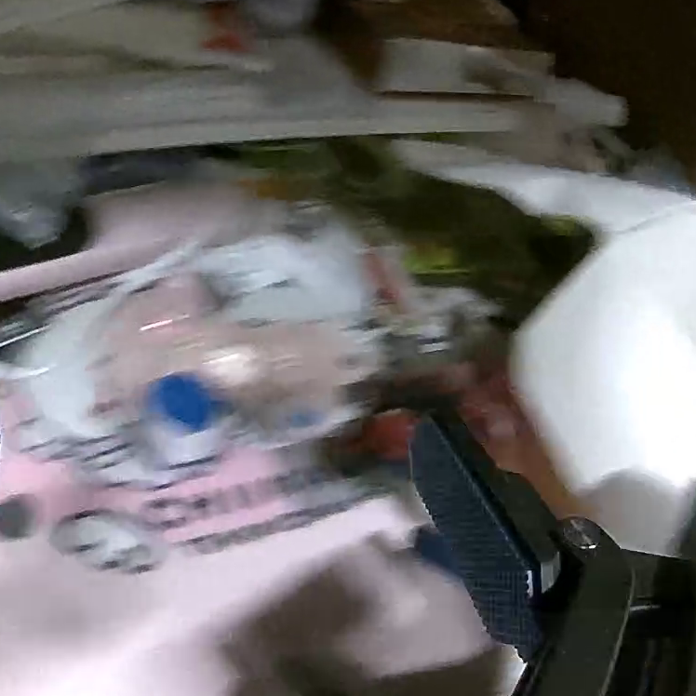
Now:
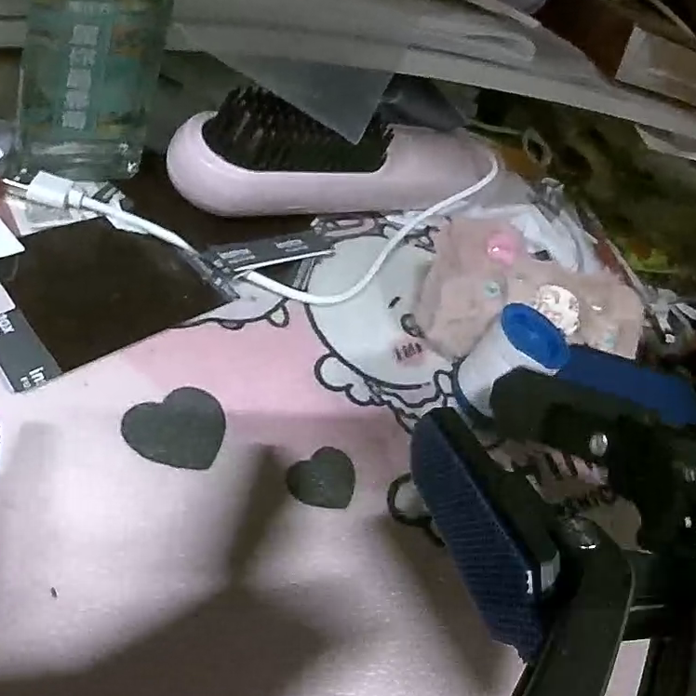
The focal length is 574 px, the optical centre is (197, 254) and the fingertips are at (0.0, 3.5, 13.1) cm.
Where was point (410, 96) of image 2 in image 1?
[136, 160]
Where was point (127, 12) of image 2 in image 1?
out of view
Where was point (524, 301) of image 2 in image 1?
[186, 369]
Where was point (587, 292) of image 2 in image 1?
[280, 343]
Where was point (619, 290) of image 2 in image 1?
[328, 330]
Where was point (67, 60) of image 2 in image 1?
out of view
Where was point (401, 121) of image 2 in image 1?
[125, 185]
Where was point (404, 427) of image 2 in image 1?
[86, 474]
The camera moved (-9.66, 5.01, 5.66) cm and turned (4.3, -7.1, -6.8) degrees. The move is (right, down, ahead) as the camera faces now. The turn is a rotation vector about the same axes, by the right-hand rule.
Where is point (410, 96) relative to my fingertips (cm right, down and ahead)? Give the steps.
In image 1: (136, 160)
Lens distortion: too large to triangulate
Depth ~ 27.9 cm
Right of the camera ~ 11.2 cm
Down from the camera ~ -8.3 cm
From the fingertips = (right, down, depth) - fingertips = (11.2, -8.3, 27.9) - (0.0, 3.5, 13.1) = (11.2, -11.8, 14.8) cm
Between the fingers? no
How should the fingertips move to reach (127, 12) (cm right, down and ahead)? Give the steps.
In image 1: out of view, so can't triangulate
Depth ~ 19.1 cm
Right of the camera ~ -2.5 cm
Down from the camera ~ -8.7 cm
From the fingertips = (right, down, depth) - fingertips = (-2.5, -8.7, 19.1) - (0.0, 3.5, 13.1) = (-2.5, -12.2, 6.0) cm
Between the fingers? no
